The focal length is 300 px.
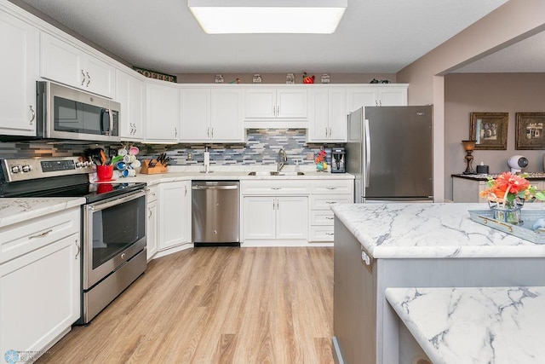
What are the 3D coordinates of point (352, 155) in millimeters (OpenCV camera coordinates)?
(1082, -355, 3971)

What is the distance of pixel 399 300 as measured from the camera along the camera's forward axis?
89 centimetres

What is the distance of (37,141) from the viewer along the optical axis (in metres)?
2.41

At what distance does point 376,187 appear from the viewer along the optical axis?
11.6ft

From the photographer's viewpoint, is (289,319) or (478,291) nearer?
(478,291)

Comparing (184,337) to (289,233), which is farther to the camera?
(289,233)

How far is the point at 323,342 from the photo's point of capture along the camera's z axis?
190 cm

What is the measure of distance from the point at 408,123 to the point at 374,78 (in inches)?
51.9

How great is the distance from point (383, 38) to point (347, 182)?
1.71 metres

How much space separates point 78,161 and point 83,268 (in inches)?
53.2

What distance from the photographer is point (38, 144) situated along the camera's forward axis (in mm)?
2461

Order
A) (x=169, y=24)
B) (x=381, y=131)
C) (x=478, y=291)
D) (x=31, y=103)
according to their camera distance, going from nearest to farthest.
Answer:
1. (x=478, y=291)
2. (x=31, y=103)
3. (x=169, y=24)
4. (x=381, y=131)

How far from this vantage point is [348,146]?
4.19m

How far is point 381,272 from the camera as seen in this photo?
1039 millimetres

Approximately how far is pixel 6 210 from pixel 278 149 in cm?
334

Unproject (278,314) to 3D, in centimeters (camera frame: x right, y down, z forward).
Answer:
(5, 100, 224)

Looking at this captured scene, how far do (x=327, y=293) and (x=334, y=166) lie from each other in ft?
6.84

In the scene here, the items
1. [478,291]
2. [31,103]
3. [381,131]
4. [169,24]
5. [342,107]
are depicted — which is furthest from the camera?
[342,107]

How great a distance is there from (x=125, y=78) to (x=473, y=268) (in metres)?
3.58

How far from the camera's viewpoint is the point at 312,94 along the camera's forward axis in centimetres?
416

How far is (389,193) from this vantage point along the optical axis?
3.53m

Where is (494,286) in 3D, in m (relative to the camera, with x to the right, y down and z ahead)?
(0.78, 0.37, 1.04)

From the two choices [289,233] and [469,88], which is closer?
[289,233]
